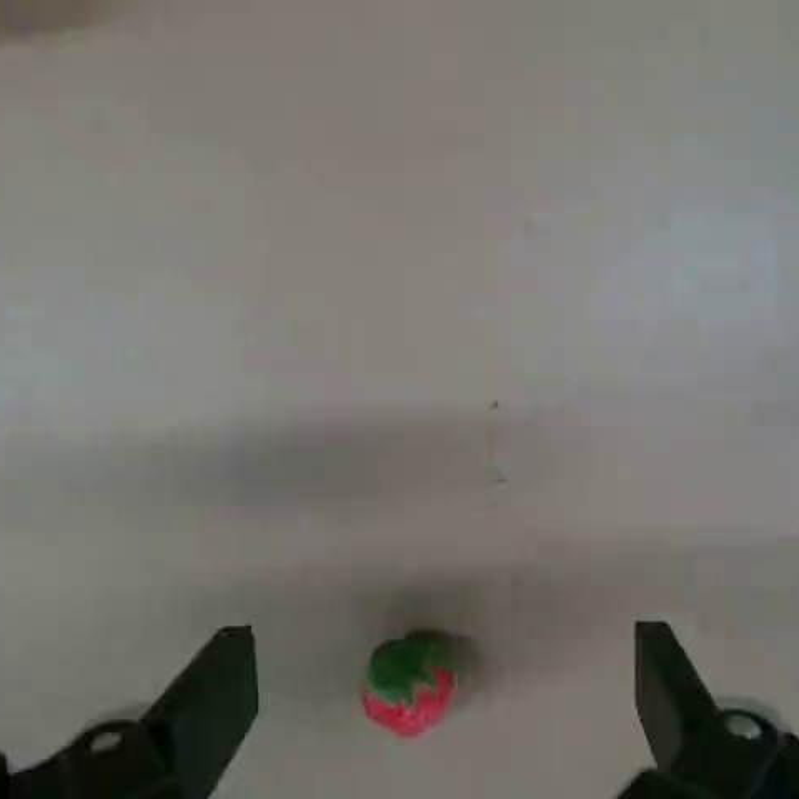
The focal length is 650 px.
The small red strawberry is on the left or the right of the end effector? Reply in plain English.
The small red strawberry? left.
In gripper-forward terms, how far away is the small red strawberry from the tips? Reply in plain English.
2.5 inches.
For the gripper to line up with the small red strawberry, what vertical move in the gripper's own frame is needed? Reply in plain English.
It's 2.1 inches down.
